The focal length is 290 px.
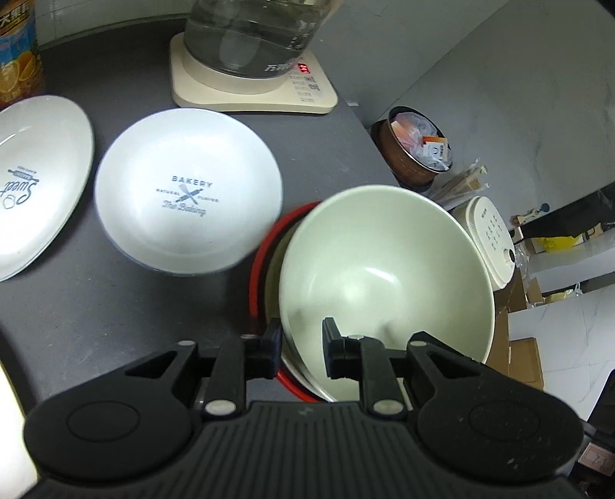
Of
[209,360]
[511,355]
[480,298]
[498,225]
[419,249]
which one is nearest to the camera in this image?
[209,360]

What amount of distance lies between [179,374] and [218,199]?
210 mm

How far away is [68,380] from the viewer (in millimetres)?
163

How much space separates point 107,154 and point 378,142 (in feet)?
2.113

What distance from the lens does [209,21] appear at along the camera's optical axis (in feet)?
0.639

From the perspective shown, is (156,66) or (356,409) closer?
(356,409)

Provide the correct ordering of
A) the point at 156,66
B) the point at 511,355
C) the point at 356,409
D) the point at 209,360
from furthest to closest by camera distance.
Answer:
the point at 511,355 > the point at 156,66 > the point at 209,360 > the point at 356,409

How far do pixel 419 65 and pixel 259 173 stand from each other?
73.4 centimetres

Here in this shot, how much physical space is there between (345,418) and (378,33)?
2.233ft

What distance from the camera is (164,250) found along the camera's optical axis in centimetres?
21.8

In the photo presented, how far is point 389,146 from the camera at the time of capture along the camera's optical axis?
657 millimetres

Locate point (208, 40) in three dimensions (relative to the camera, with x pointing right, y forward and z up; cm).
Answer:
(-9.5, 21.4, 21.8)

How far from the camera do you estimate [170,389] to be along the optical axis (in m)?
0.064

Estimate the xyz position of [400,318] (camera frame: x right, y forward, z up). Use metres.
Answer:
(0.073, 0.211, -0.043)

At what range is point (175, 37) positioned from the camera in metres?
0.267

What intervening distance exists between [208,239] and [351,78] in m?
0.613

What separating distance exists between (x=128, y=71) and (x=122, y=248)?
0.810ft

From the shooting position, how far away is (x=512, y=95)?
548mm

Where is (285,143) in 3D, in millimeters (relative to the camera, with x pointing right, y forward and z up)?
(-22, 322, 138)

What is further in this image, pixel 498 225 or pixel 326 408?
pixel 498 225

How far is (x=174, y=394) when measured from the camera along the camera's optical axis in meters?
0.066

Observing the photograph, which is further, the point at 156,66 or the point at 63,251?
the point at 156,66

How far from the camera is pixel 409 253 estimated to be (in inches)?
8.17
